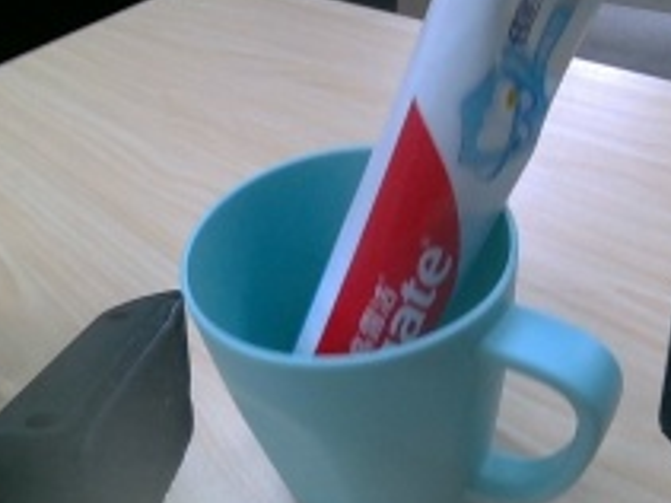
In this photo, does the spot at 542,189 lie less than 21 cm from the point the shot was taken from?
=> no
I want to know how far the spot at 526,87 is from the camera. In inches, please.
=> 6.2 in
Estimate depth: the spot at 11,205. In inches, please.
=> 16.4 in
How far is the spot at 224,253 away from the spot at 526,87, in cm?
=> 9.4 cm
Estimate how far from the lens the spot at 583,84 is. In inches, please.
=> 16.7 in
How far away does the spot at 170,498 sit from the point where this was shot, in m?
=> 0.243 m
